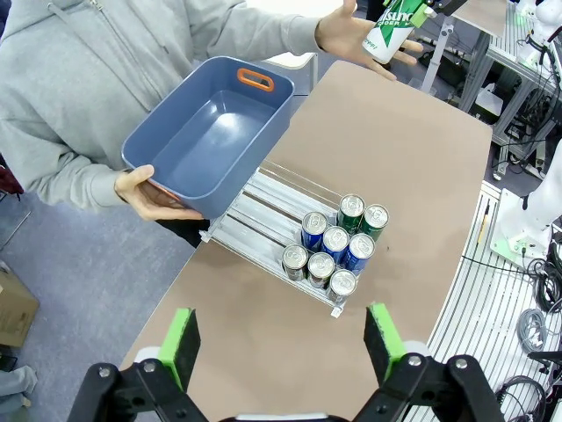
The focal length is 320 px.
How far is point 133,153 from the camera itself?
524 millimetres

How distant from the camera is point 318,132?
0.885m

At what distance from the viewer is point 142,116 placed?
0.595m

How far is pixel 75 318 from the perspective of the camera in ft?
5.097

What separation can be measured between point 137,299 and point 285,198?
4.140 feet

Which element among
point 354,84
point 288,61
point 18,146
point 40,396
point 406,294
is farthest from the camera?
point 40,396

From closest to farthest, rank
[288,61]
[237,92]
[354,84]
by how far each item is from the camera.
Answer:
[237,92] → [354,84] → [288,61]

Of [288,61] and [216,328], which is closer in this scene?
[216,328]

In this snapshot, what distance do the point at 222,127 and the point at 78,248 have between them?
168.6 centimetres

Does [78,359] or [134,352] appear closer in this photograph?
[134,352]

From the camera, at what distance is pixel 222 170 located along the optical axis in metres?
0.577

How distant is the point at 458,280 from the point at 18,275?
2579 mm

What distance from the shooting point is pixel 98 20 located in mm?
421

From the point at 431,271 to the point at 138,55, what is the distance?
0.805 meters

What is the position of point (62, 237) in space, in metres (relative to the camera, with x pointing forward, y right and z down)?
(1.782, -1.485, 0.167)

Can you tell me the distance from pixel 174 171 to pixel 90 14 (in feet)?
1.144

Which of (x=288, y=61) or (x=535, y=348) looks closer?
(x=535, y=348)

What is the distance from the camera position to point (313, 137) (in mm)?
878

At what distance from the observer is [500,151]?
1.786m

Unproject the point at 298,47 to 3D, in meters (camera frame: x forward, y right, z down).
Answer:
(0.563, 0.032, -0.323)

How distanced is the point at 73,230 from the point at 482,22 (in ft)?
8.917

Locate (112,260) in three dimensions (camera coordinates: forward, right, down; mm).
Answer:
(1704, -1016, 286)

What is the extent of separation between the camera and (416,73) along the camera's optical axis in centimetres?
221.0
